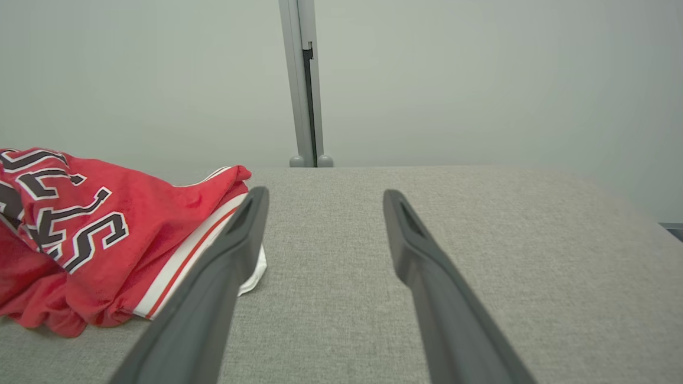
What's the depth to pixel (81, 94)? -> ~652 mm
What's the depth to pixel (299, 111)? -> ~660 mm
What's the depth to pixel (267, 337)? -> ~198 mm
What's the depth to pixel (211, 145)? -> ~709 mm
